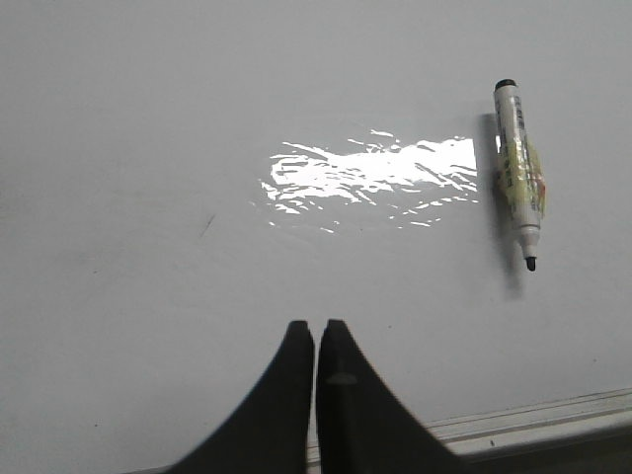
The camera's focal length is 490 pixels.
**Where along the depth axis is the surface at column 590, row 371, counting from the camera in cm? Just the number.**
26.4

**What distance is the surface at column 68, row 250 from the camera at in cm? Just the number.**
27.5

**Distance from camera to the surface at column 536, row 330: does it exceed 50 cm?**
no

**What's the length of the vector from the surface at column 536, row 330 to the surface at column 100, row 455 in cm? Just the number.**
23.4

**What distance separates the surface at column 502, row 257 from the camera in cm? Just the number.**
29.3

